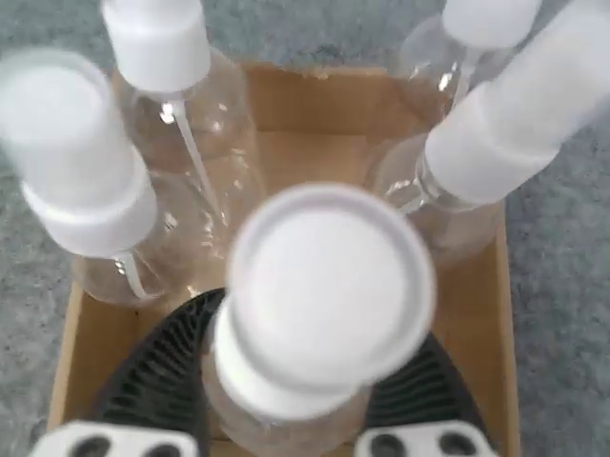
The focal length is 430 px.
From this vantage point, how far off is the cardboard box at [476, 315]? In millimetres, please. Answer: 172
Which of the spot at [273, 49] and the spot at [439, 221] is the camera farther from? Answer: spot at [273, 49]
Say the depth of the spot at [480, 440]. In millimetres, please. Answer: 77
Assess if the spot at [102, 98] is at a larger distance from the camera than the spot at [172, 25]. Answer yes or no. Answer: no
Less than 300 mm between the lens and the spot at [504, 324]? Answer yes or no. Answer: yes
